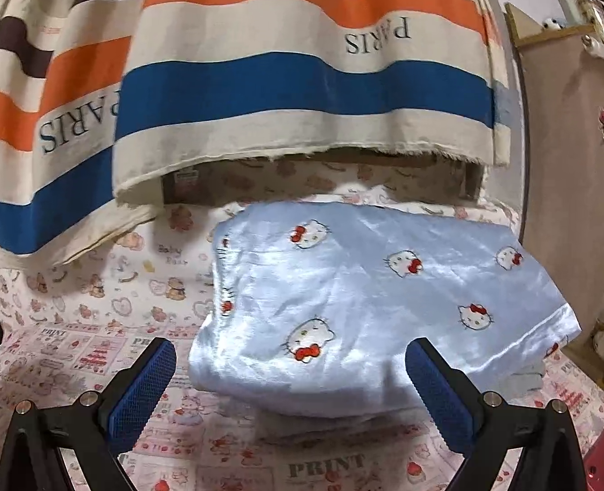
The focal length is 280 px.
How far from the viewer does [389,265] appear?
0.201 metres

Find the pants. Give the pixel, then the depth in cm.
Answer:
(381,307), 17.3 cm

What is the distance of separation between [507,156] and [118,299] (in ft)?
1.904

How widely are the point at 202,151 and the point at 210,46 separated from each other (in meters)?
0.114

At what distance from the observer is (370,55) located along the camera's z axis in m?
0.312

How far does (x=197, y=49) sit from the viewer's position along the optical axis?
0.207 metres

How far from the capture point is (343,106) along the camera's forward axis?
32.6cm

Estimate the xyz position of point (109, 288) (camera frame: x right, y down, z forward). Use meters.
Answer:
(-0.272, 0.058, 0.320)

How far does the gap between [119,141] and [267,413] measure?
0.824ft

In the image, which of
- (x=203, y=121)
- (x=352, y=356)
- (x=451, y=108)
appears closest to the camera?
(x=352, y=356)

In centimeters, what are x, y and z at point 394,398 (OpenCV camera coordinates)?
(5.6, 8.9, 13.9)

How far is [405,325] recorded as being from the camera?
0.161m

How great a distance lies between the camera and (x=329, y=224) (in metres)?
0.223

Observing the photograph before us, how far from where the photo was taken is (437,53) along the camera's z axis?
0.797ft

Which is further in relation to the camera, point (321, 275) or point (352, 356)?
point (321, 275)

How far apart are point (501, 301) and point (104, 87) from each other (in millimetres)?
459

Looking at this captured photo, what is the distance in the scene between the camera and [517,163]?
373 mm

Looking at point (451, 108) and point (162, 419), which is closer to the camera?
point (162, 419)
